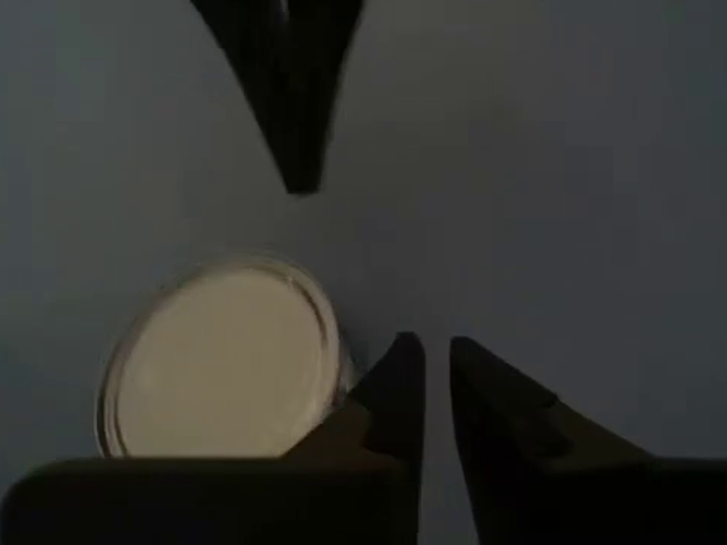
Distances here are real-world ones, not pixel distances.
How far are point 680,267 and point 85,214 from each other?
0.937ft

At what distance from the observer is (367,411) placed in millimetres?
70

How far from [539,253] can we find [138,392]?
14.8cm

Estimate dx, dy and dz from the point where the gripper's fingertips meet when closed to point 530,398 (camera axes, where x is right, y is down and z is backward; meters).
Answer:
(0.008, -0.001, 0.035)

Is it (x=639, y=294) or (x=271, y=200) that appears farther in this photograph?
(x=271, y=200)

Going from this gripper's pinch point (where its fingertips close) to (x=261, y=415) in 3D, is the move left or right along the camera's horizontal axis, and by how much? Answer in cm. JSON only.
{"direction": "left", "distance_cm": 4.6}

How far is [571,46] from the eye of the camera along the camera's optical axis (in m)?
0.24

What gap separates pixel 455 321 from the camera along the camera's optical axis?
0.601ft

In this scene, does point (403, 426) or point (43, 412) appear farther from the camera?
point (43, 412)

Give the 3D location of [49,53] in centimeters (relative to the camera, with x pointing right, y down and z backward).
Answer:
(-23.1, -16.1, -37.7)

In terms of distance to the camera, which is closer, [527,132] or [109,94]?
[527,132]

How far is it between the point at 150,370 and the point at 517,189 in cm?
15.4

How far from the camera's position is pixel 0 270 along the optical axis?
0.27 meters

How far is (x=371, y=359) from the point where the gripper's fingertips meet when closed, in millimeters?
80

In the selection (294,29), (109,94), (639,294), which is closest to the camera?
(294,29)

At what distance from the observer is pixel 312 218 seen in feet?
0.75

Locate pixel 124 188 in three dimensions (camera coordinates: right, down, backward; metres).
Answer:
(-0.129, -0.046, -0.276)

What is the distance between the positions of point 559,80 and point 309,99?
138 mm

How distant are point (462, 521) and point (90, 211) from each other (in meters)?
0.24

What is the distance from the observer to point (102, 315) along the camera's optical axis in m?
0.23

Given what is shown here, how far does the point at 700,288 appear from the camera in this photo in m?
0.16

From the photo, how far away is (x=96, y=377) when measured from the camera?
21.8 centimetres

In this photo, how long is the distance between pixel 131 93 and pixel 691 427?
1.135ft

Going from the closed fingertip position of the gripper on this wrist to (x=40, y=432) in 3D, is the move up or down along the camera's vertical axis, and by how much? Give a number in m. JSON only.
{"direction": "down", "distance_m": 0.047}

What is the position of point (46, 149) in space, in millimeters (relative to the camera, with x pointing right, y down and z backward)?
(-195, -76, -316)

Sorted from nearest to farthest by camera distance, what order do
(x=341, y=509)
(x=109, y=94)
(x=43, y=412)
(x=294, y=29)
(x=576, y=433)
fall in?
(x=341, y=509) < (x=576, y=433) < (x=294, y=29) < (x=43, y=412) < (x=109, y=94)

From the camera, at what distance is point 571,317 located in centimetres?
17.1
